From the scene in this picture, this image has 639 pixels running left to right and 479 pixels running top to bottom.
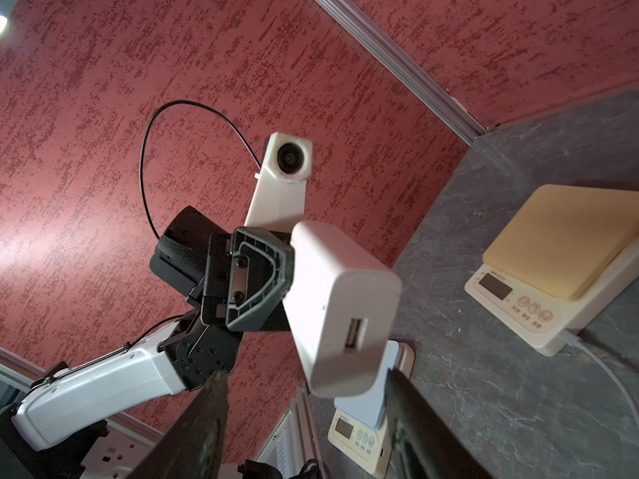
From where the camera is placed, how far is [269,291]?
14.0cm

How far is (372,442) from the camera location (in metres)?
0.399

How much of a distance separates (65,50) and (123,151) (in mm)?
209

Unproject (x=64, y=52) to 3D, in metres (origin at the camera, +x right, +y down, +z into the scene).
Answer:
(-0.518, -0.354, 0.504)

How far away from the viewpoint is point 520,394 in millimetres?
304

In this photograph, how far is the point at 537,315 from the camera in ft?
1.032

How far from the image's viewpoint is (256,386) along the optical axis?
662mm

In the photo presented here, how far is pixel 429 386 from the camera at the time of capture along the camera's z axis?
0.397 meters

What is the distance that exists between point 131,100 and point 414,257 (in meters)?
0.683

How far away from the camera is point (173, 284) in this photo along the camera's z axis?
261 millimetres

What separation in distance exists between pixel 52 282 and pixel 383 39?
2.926 ft

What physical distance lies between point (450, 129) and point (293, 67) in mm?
415

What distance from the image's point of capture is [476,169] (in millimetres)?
594

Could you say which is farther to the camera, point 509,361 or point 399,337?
point 399,337

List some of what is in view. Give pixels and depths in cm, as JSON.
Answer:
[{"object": "beige-topped scale", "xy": [570, 253], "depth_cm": 30.6}]

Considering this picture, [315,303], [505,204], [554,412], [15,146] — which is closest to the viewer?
[315,303]

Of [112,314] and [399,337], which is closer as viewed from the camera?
[399,337]

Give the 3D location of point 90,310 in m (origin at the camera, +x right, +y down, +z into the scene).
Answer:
(-0.516, 0.149, 0.573)
